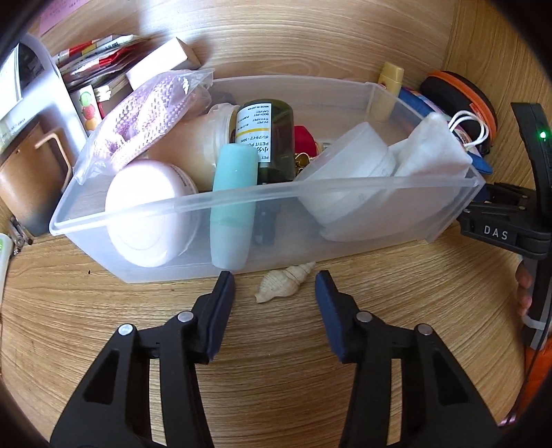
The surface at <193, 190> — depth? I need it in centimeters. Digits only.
11.4

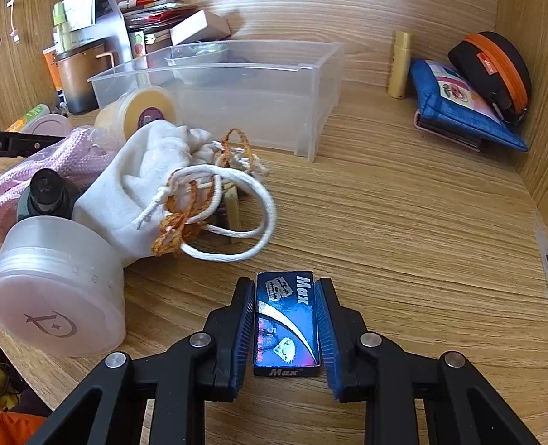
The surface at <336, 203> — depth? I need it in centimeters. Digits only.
18.4

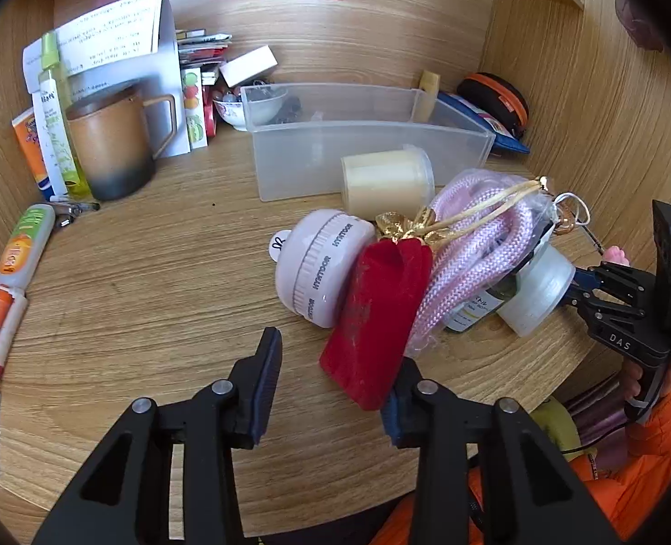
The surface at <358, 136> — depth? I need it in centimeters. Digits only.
21.2

